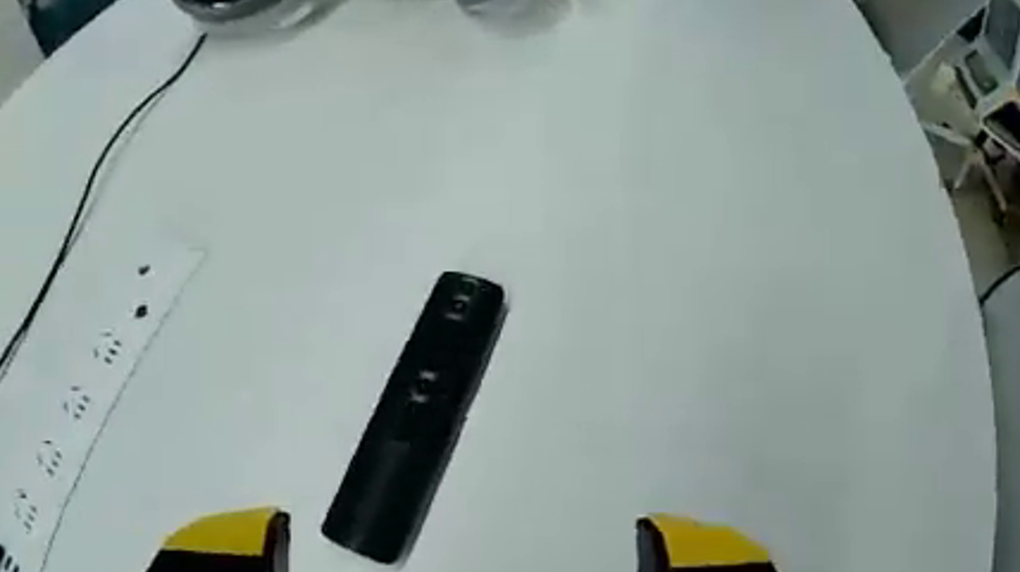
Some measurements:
(1) Would it be wrong to deny that the worktop at column 706, row 203 is to the left of the remote at column 415, row 418, from the camera's perspective?
Solution: No
(2) With left and right reversed by mistake, which of the remote at column 415, row 418 or the worktop at column 706, row 203 would be picked as 'the one on the right'?
Solution: The remote
(3) In a Cartesian frame with y pointing up over the image, would subtracting the y of the remote at column 415, row 418 from the y of the worktop at column 706, row 203 give a negative or positive number?
Solution: Positive
